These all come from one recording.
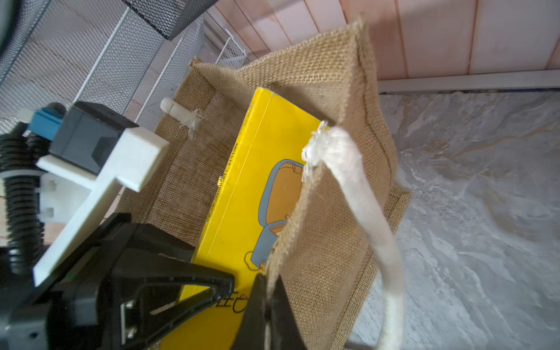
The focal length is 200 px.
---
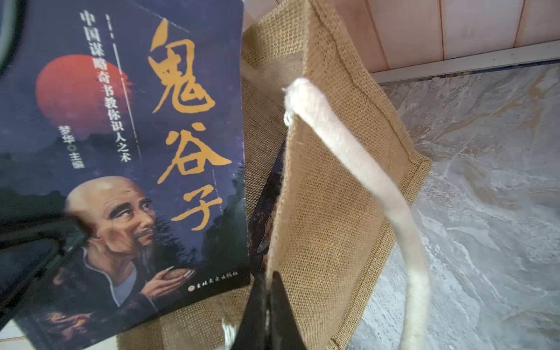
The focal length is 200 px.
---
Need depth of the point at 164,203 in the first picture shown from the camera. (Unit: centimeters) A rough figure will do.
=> About 22 cm.
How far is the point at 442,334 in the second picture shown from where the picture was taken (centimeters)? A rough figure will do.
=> About 19 cm.
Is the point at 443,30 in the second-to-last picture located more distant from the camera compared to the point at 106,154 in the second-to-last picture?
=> Yes.
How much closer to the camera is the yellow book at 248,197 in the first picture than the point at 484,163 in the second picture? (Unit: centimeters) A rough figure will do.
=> 7 cm.
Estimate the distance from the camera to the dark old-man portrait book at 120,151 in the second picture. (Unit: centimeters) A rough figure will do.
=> About 10 cm.
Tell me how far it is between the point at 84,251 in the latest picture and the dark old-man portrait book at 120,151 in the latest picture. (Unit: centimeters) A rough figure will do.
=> About 5 cm.
